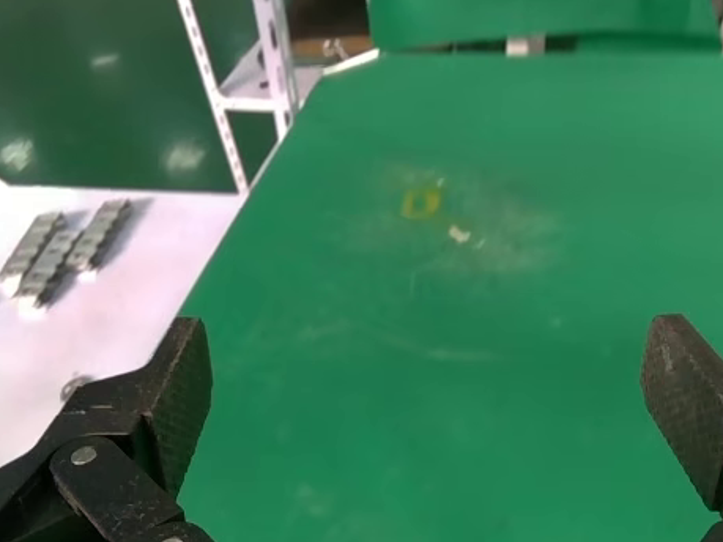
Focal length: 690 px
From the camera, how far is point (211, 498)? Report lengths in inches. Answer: 16.2 inches
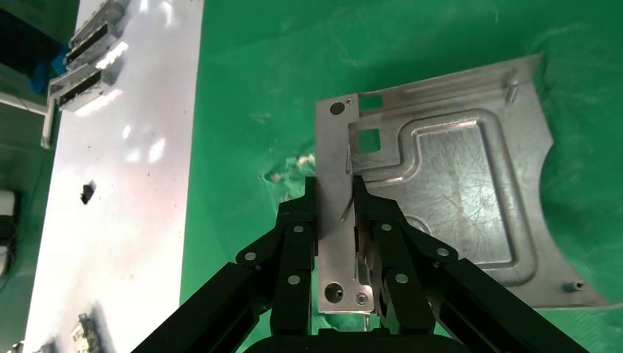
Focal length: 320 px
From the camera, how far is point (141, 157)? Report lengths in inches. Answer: 18.2 inches
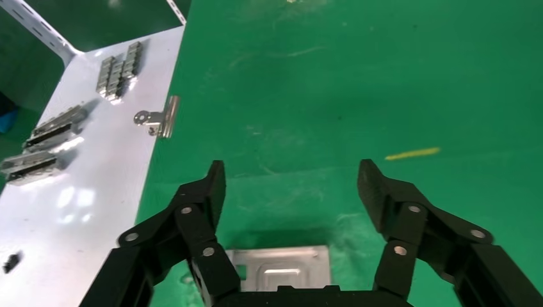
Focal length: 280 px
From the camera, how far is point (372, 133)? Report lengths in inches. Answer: 11.5 inches
